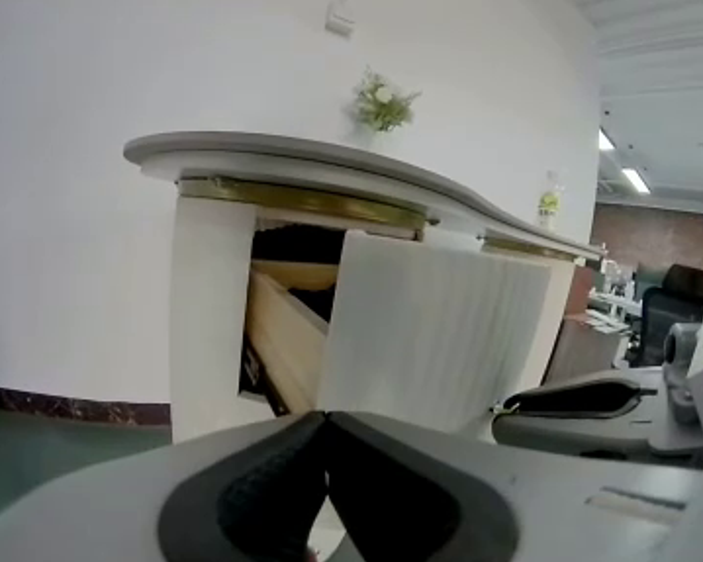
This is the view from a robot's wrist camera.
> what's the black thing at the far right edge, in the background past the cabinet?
an office chair
> What's nearer the camera in this picture, the spot at (102, 326) or the point at (210, 324)?
the point at (210, 324)
> What's the range from the camera to the spot at (508, 110)?
approx. 1.132 m
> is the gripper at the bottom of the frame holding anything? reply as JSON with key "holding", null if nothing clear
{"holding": null}
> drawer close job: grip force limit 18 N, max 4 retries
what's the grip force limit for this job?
18 N
> What depth would a depth sensor at the camera report for the small plant at (382, 100)?
approx. 0.669 m
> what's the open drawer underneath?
the grey curved tabletop
